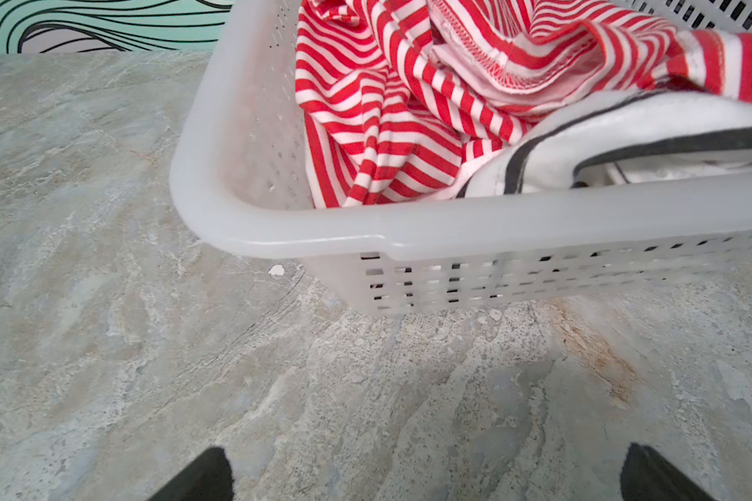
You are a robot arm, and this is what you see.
In camera coordinates, the striped cloth at (406,123) has a depth of 162 mm.
Relative to where the gripper currently aims, the striped cloth at (406,123) lies 5 mm to the left and 55 mm up.
